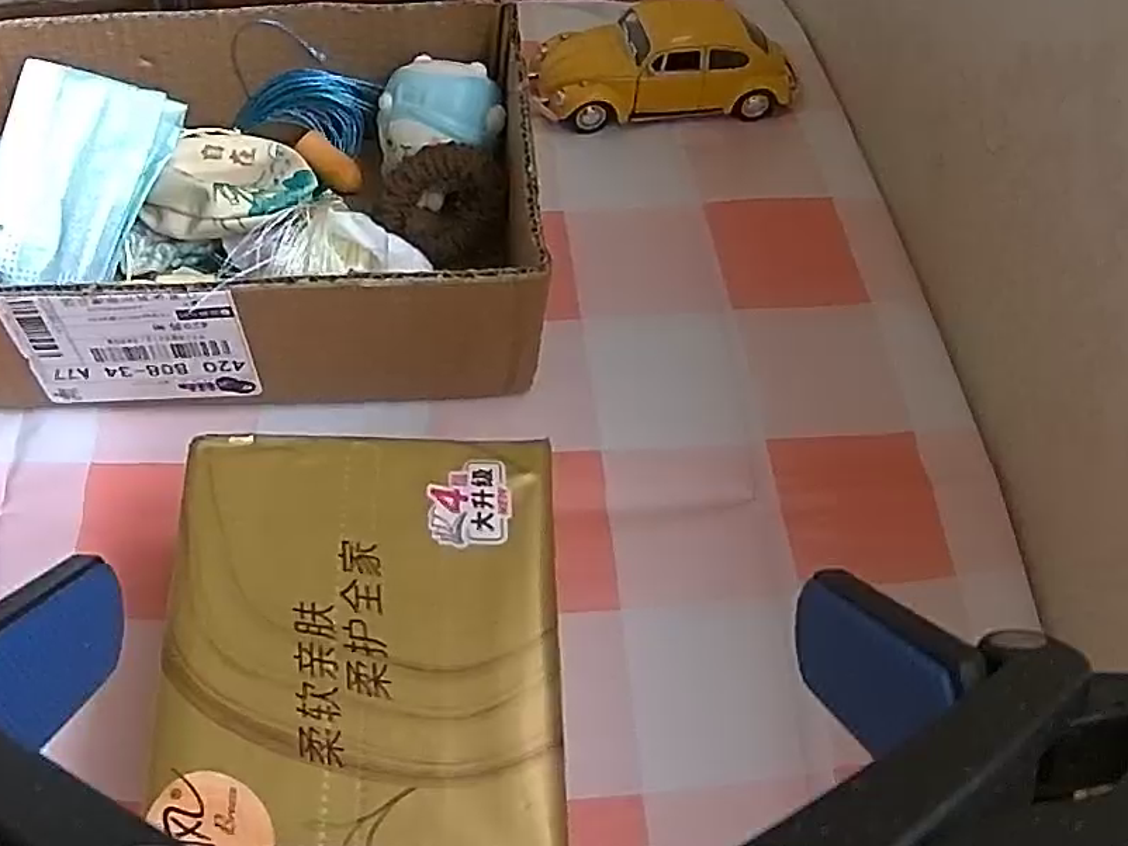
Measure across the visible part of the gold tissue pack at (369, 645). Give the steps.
Physical span ≈ 9.2 cm
Endpoints: (162, 653), (558, 639)
Apparent span = √((558 - 162)² + (653 - 639)²) = 396 px
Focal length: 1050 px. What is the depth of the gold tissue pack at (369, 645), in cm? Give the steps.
Depth = focal length · physical span / apparent span = 1050 · 9.2 / 396 = 24.4 cm
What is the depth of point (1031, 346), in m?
0.31
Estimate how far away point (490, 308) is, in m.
0.31
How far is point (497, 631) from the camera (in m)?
0.23
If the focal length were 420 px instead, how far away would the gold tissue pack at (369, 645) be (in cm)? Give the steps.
Depth = focal length · physical span / apparent span = 420 · 9.2 / 396 = 9.8 cm
